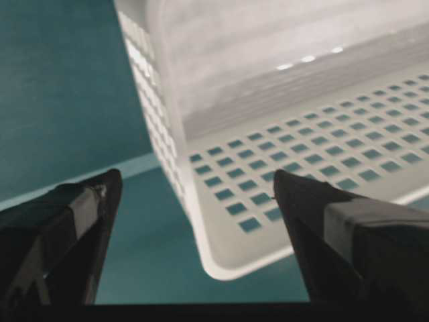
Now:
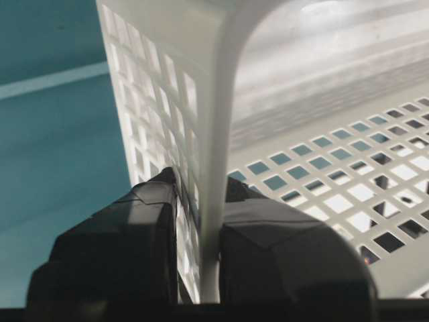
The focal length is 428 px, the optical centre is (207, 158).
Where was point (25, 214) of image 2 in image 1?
out of view
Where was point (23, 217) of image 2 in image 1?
out of view
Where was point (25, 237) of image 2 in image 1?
out of view
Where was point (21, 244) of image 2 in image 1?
out of view
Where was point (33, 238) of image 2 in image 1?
out of view
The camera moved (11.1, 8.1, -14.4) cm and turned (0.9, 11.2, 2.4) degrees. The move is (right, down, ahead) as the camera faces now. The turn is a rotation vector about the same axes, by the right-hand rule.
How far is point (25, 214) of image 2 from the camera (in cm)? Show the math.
Same point in image 1: out of view, so can't triangulate
Depth by eye ≈ 44.8 cm
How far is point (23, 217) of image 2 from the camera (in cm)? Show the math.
Same point in image 1: out of view, so can't triangulate
Depth by eye ≈ 44.8 cm
